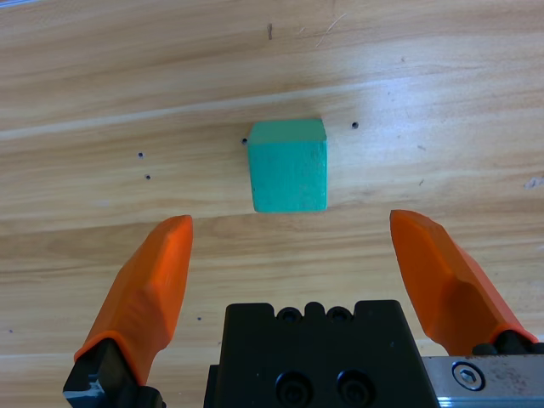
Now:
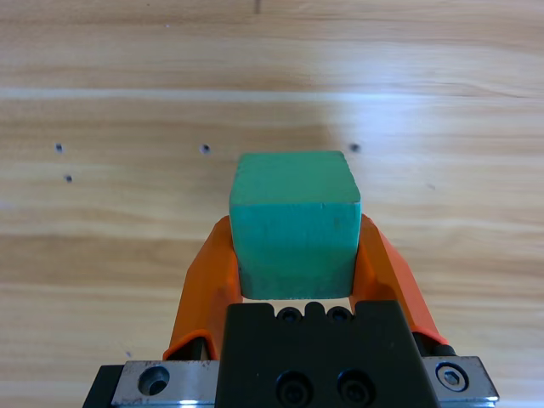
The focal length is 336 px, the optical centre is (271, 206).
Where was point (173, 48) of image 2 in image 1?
[215, 72]
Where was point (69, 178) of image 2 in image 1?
[148, 177]
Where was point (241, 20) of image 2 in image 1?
[260, 46]
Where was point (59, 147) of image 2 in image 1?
[140, 154]
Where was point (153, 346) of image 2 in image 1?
[218, 310]
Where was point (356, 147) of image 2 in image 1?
[355, 124]
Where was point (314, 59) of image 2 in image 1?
[315, 65]
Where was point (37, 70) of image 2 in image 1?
[125, 102]
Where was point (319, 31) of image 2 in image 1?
[315, 44]
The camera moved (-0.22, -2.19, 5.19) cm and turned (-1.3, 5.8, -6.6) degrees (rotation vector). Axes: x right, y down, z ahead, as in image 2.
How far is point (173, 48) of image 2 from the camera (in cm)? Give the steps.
Same point in image 1: (215, 72)
Lens distortion: small
Corrected for the turn = (215, 72) rotated by (1.3, -5.8, 6.6) degrees = (196, 53)
Shift in x = 196 − 173 = 23 px
Pixels from centre = 196 − 271 = -75 px
Depth = (focal length × move right − pixels from centre × move ahead) / shift = (336 × (-0.22) − (-75) × 5.19) / 23 = (-73.92 − (-389.25)) / 23 = 315.33 / 23 = 13.7 cm
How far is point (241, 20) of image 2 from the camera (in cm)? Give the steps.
Same point in image 1: (260, 46)
Lens distortion: small
Corrected for the turn = (260, 46) rotated by (1.3, -5.8, 6.6) degrees = (245, 33)
Shift in y = 33 − 20 = 13 px
Pixels from centre = 33 − 206 = -173 px
Depth = (focal length × move down − pixels from centre × move ahead) / shift = (336 × (-2.19) − (-173) × 5.19) / 13 = (-735.84 − (-897.87)) / 13 = 162.03 / 13 = 12.5 cm
